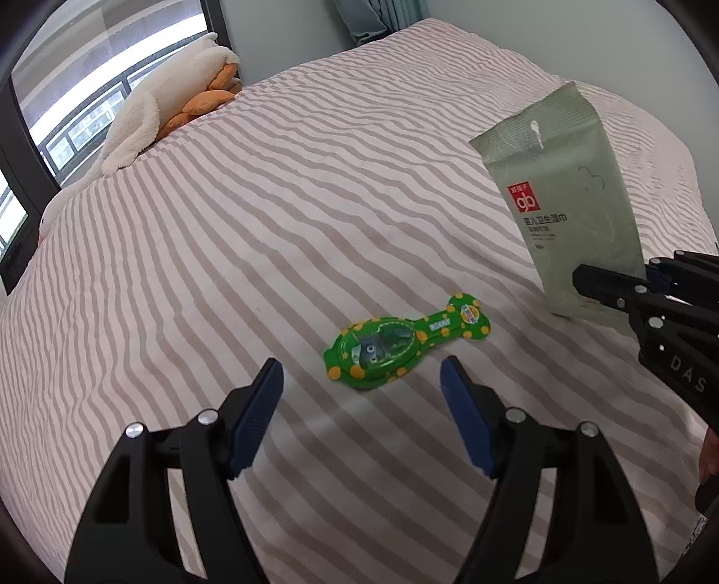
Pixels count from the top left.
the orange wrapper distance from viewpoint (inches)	No orange wrapper in view
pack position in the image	(565, 197)
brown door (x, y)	Not visible
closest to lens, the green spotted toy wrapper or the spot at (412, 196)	green spotted toy wrapper
